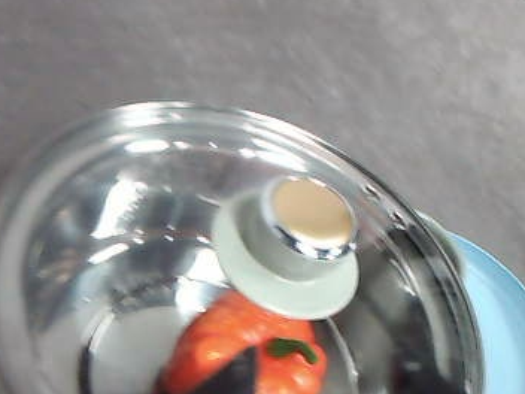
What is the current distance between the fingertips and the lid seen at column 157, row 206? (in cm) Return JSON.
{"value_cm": 26.9}
